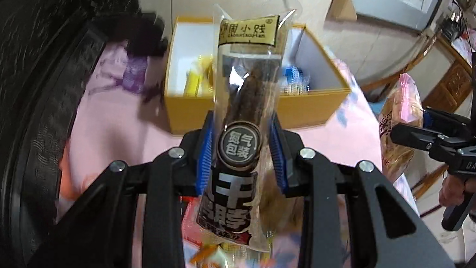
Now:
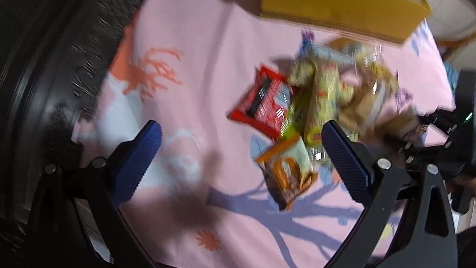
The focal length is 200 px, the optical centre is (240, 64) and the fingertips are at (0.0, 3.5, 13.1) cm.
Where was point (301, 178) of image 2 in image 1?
out of view
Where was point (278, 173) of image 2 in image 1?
out of view
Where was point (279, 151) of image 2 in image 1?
[205, 256]
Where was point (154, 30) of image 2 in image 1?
[83, 158]
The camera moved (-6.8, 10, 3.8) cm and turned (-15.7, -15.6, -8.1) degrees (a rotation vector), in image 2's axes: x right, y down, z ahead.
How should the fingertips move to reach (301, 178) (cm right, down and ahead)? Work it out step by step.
Same point in image 1: out of view, so can't triangulate
Estimated depth ≈ 17.7 cm
Right of the camera ≈ 6.4 cm
Down from the camera ≈ 11.8 cm
Offset = (right, down, depth) − fingertips = (6.4, 11.8, 17.7) − (0.0, 3.5, 13.1) = (6.4, 8.3, 4.6) cm
Between the fingers? no
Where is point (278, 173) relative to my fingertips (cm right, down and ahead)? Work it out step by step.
Same point in image 1: out of view, so can't triangulate
Estimated depth ≈ 19.1 cm
Right of the camera ≈ 4.1 cm
Down from the camera ≈ 11.8 cm
Offset = (right, down, depth) − fingertips = (4.1, 11.8, 19.1) − (0.0, 3.5, 13.1) = (4.1, 8.3, 6.0) cm
Between the fingers? no
